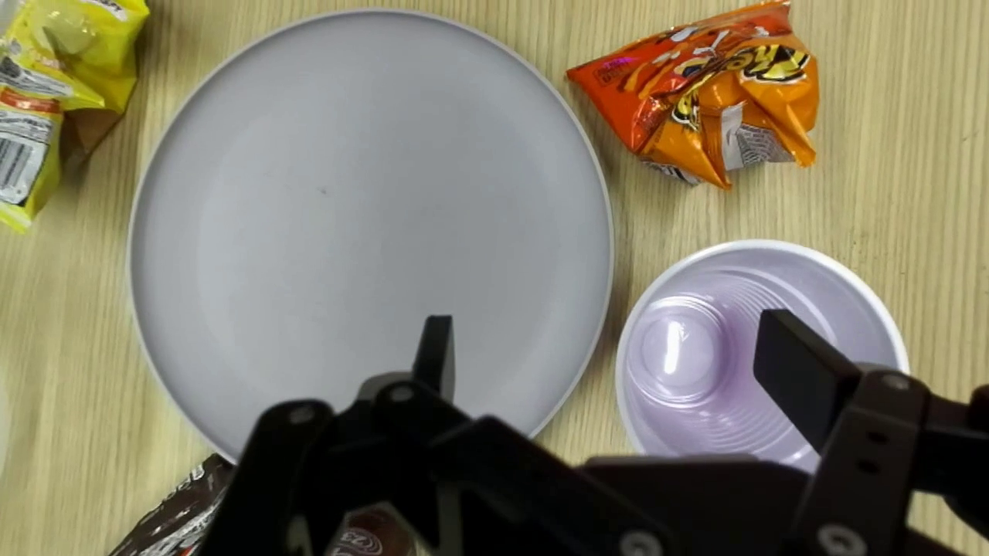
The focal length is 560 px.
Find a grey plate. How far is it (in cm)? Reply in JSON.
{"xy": [372, 194], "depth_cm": 31.6}
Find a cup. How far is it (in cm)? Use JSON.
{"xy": [681, 347], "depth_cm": 29.6}
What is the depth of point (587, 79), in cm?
29.5
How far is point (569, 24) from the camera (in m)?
0.317
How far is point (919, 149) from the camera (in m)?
0.296
